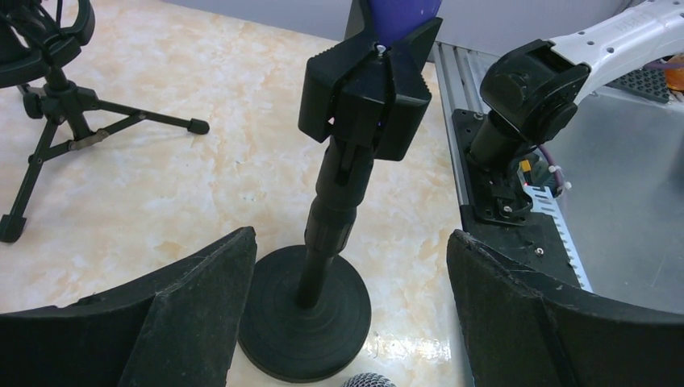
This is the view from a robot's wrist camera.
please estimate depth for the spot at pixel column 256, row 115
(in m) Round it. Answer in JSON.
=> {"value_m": 0.43}
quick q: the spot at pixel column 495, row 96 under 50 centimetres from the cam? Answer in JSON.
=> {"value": true}
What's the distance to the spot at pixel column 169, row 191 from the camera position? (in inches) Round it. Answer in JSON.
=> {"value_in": 13}
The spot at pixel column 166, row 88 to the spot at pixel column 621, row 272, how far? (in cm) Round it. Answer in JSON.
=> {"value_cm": 57}
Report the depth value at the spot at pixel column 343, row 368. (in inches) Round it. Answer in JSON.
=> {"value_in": 10}
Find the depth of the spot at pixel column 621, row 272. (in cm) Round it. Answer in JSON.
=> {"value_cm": 38}
